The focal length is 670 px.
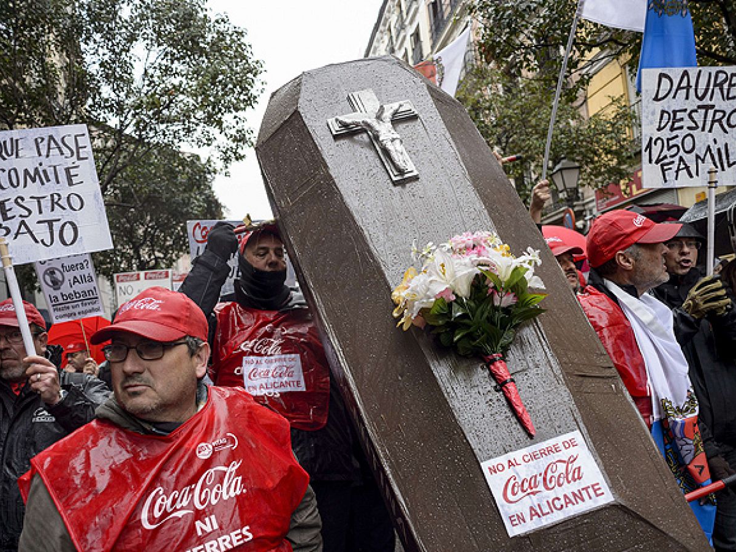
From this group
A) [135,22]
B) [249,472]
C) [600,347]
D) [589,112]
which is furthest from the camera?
[589,112]

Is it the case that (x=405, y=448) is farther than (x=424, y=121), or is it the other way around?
(x=424, y=121)

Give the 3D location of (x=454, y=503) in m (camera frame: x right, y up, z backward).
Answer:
(0.28, -0.74, -2.19)

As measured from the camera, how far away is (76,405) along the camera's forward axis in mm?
2657

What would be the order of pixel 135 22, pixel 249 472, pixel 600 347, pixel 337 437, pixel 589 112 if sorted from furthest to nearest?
pixel 589 112 > pixel 135 22 > pixel 337 437 > pixel 600 347 > pixel 249 472

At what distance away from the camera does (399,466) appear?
90.8 inches

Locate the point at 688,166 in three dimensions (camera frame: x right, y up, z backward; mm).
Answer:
(1990, 678, -4203)

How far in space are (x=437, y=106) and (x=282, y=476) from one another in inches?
84.1

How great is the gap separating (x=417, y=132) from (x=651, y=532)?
2002 millimetres

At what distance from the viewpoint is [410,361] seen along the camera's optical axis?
8.12 ft

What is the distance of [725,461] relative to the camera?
3128 millimetres

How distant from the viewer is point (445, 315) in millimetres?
2308

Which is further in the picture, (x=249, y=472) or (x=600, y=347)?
(x=600, y=347)

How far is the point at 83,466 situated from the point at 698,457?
7.93 ft

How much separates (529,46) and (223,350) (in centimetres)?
674

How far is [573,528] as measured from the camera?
2091 millimetres

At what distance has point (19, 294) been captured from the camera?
273 cm

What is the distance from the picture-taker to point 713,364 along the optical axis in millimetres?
3381

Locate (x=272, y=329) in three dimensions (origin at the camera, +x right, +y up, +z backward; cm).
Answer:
(-47, -27, -331)

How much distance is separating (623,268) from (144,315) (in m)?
2.29

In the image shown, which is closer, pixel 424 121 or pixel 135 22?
pixel 424 121

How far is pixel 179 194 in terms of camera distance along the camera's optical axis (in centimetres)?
1999

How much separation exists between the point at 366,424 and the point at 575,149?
13.5m
